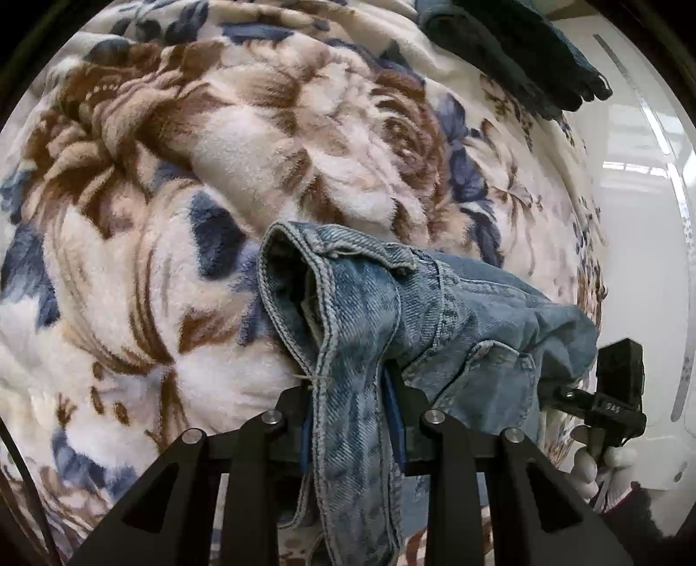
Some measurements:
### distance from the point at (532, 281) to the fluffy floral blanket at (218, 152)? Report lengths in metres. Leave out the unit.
0.274

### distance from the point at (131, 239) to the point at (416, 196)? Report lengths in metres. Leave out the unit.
0.159

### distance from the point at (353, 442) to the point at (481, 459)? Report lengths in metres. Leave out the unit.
0.050

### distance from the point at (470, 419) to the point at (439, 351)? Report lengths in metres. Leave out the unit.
0.070

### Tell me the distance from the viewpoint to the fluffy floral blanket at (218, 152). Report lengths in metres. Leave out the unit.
0.099

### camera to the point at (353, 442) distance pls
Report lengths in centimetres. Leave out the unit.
9.4

